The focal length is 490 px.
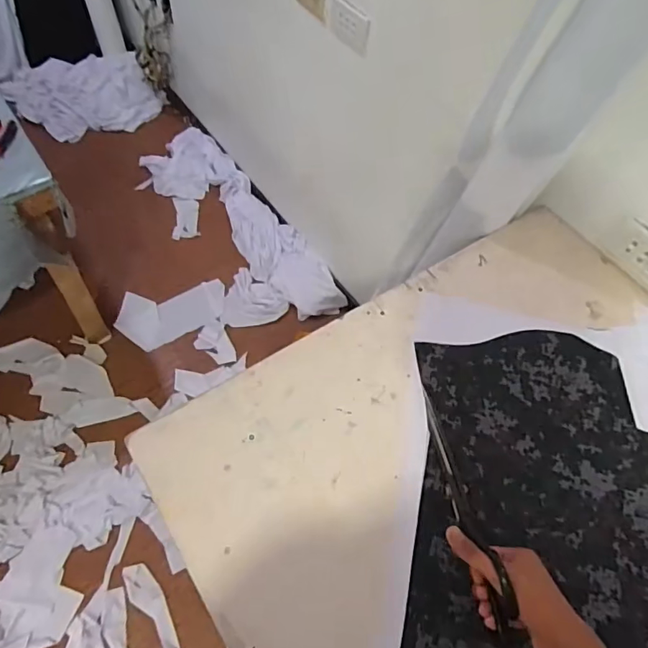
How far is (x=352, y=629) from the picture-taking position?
52.7 cm

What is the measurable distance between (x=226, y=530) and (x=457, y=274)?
51.9 cm

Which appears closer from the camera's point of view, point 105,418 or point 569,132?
point 569,132

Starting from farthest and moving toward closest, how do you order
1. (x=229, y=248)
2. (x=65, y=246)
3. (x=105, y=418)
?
1. (x=229, y=248)
2. (x=105, y=418)
3. (x=65, y=246)

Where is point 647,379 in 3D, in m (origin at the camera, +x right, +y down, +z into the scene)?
(0.459, 0.080, 0.724)

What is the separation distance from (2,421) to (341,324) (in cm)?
121.6

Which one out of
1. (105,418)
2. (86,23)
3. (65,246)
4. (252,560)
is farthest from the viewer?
(86,23)

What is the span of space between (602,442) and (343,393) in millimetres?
347

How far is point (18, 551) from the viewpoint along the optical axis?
121.7cm

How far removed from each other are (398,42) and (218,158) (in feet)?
3.60

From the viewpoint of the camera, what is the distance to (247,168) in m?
1.99

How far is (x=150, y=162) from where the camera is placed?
77.89 inches

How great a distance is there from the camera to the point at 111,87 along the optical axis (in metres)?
2.12

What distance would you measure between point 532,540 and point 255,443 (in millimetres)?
349

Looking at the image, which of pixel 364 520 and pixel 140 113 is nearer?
pixel 364 520

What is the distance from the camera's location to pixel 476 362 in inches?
28.17

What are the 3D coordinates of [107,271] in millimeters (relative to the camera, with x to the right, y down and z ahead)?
(-792, -190, 1736)

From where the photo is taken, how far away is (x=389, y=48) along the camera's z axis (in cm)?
103.9

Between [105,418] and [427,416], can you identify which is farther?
[105,418]

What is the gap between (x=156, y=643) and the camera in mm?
1159

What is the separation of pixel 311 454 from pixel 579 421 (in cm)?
36.9

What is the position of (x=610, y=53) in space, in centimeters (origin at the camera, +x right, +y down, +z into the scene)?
(34.7, -32.8, 61.4)

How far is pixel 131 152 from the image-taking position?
2007mm
